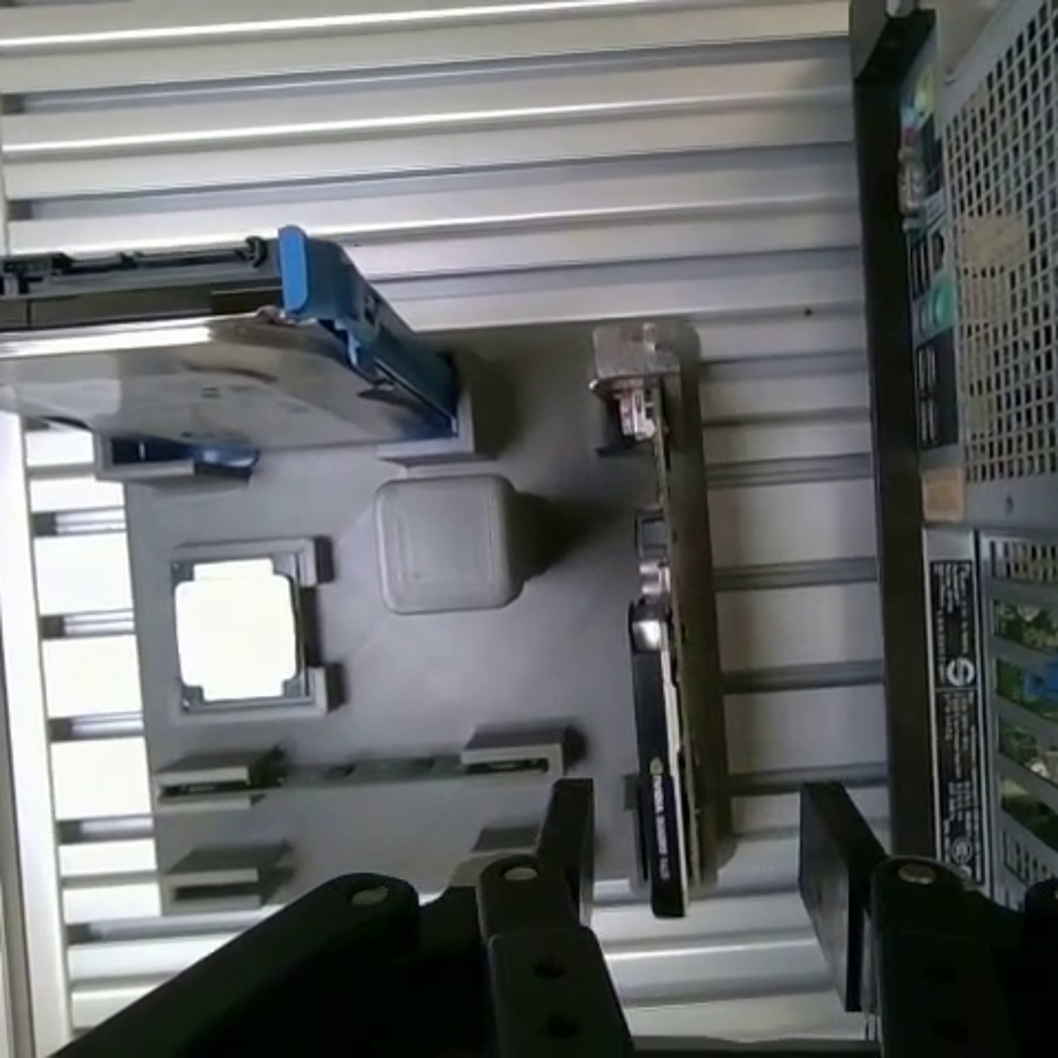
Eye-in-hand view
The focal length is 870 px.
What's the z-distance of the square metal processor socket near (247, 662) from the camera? Around 30.9 cm.
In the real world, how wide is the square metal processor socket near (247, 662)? That'd be about 4.6 cm.
